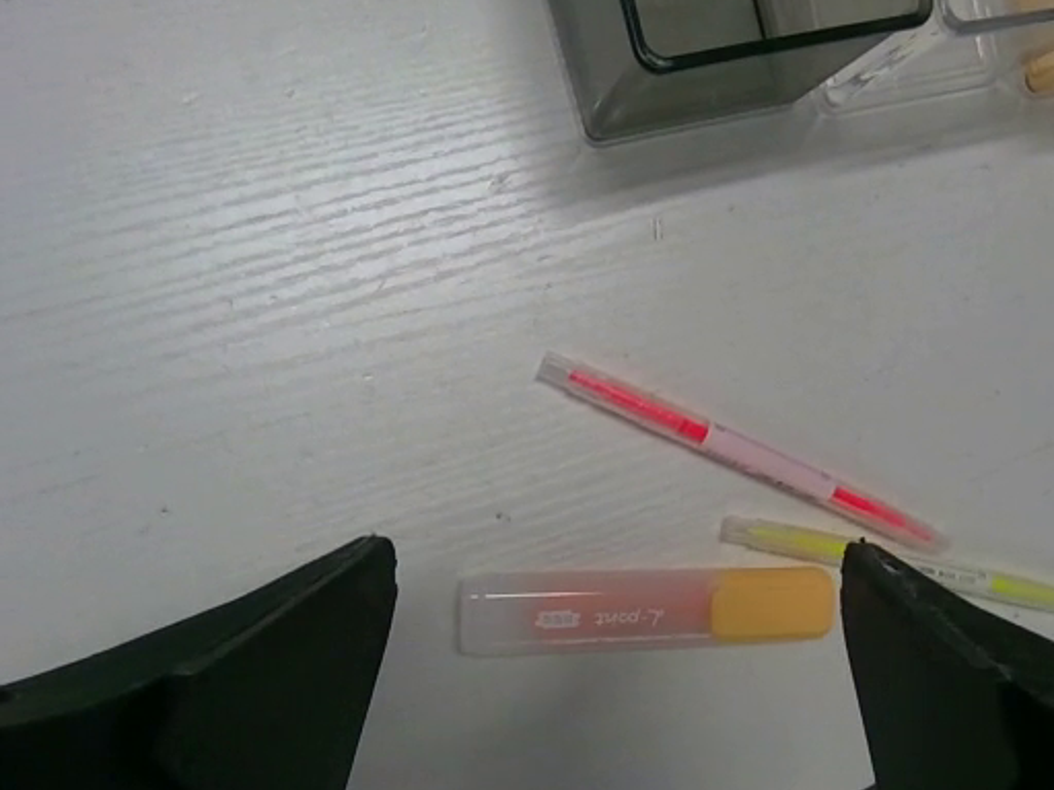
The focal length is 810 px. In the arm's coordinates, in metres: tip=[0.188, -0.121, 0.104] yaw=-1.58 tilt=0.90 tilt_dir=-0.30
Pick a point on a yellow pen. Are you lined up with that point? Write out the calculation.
Yellow pen: pixel (770, 537)
Spot straight below the gripper: (519, 514)
Offset right in the image: about 0.081 m
Offset up in the image: about -0.010 m
Image right, in the arm's axes = (cos(yaw), sin(yaw)) = (cos(-1.58), sin(-1.58)) = (-0.009, -1.000)
Image up, in the arm's axes = (-sin(yaw), cos(yaw)) = (1.000, -0.009)
Move = offset right * image right + offset up * image up = 0.081 * (-0.009, -1.000) + (-0.010) * (1.000, -0.009) = (-0.011, -0.081) m
Goal = tip + move = (0.188, -0.121) + (-0.011, -0.081) = (0.177, -0.202) m
Length of the move = sqrt((-0.011)^2 + (-0.081)^2) = 0.082 m
Lined up (within 0.02 m)? 0.082 >= 0.02, so no
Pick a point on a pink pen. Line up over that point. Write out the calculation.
Pink pen: pixel (602, 389)
Spot straight below the gripper: (519, 514)
Offset right in the image: about 0.025 m
Offset up in the image: about 0.037 m
Image right, in the arm's axes = (cos(yaw), sin(yaw)) = (cos(-1.58), sin(-1.58)) = (-0.009, -1.000)
Image up, in the arm's axes = (-sin(yaw), cos(yaw)) = (1.000, -0.009)
Move = offset right * image right + offset up * image up = 0.025 * (-0.009, -1.000) + 0.037 * (1.000, -0.009) = (0.037, -0.025) m
Goal = tip + move = (0.188, -0.121) + (0.037, -0.025) = (0.225, -0.146) m
Length of the move = sqrt(0.037^2 + (-0.025)^2) = 0.045 m
Already lined up (within 0.02 m)? 0.045 >= 0.02, so no
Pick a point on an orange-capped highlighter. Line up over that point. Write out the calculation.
Orange-capped highlighter: pixel (542, 609)
Spot straight below the gripper: (519, 514)
Offset right in the image: about 0.006 m
Offset up in the image: about -0.028 m
Image right, in the arm's axes = (cos(yaw), sin(yaw)) = (cos(-1.58), sin(-1.58)) = (-0.009, -1.000)
Image up, in the arm's axes = (-sin(yaw), cos(yaw)) = (1.000, -0.009)
Move = offset right * image right + offset up * image up = 0.006 * (-0.009, -1.000) + (-0.028) * (1.000, -0.009) = (-0.028, -0.006) m
Goal = tip + move = (0.188, -0.121) + (-0.028, -0.006) = (0.160, -0.127) m
Length of the move = sqrt((-0.028)^2 + (-0.006)^2) = 0.029 m
Already lined up (within 0.02 m)? 0.029 >= 0.02, so no
